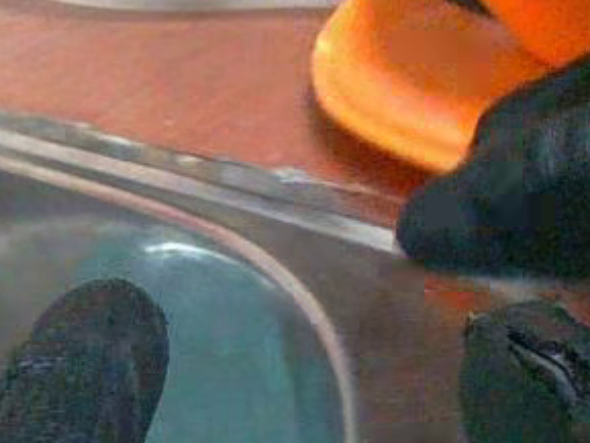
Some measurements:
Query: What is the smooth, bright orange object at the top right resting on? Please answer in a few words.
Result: A reddish-brown surface
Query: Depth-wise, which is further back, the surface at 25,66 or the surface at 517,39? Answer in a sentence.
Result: It would be the surface at 25,66.
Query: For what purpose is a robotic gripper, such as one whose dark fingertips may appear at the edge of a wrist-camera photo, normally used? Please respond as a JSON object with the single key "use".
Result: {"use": "grasping and holding objects"}
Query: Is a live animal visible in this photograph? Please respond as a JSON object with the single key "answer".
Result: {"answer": "no"}
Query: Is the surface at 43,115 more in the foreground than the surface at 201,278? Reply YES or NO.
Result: NO
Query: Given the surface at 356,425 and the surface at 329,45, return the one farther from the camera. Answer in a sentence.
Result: The surface at 329,45 is farther.
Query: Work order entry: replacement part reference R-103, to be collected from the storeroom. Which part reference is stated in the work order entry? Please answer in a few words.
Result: R-103
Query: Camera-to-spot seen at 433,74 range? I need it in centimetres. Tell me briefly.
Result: Approximately 27.3 cm.
